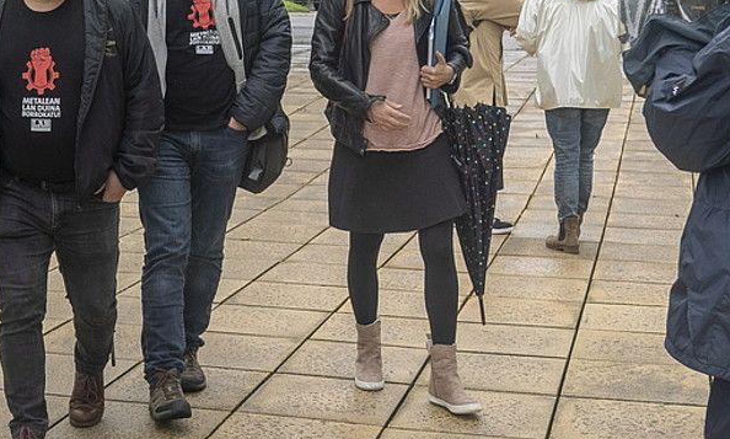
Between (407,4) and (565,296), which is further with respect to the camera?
(565,296)

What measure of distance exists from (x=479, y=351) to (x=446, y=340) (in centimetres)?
99

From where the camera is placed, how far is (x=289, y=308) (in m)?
7.25

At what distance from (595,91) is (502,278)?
1412mm

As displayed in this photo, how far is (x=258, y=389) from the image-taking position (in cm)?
592

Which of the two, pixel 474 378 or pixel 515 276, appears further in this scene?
pixel 515 276

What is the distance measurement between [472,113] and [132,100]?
1298 millimetres

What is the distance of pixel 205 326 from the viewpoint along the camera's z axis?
5.98m

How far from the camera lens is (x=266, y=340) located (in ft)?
21.9

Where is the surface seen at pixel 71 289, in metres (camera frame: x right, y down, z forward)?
(-0.98, 0.23, 5.19)

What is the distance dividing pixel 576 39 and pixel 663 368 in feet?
10.1

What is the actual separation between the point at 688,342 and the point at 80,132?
92.3 inches

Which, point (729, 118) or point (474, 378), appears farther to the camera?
point (474, 378)

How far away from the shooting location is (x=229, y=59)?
567 cm

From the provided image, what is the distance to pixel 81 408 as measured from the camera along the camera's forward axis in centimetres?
540

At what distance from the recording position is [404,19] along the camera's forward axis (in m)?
5.58

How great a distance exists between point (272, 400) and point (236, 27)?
138cm

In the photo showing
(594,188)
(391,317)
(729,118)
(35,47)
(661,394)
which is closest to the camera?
(729,118)

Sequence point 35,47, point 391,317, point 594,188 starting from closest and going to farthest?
point 35,47 → point 391,317 → point 594,188

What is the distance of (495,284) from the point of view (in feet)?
25.8

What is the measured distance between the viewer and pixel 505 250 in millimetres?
8798

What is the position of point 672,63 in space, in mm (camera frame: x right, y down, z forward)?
(650, -329, 3236)

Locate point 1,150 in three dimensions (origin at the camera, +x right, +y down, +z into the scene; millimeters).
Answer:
(-1144, -216, 4940)
